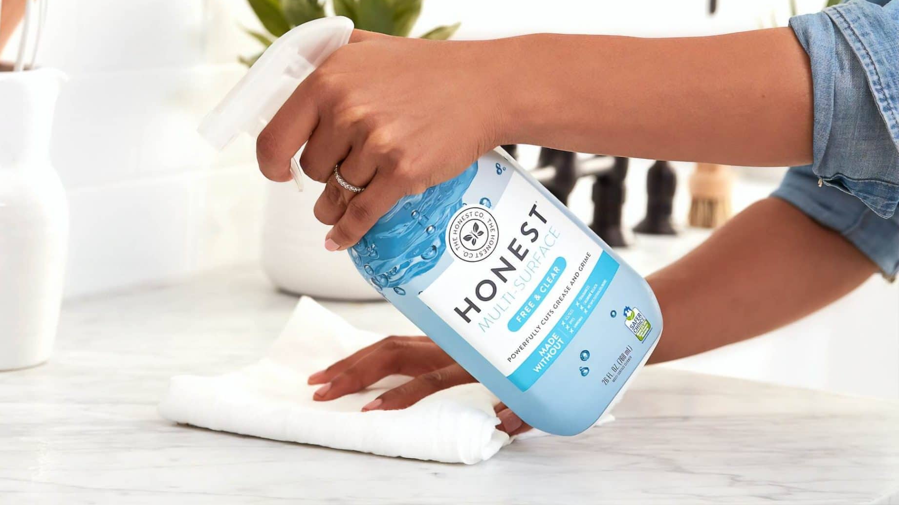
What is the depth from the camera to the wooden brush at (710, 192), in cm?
252.3
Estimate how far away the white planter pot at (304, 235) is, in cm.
211.6
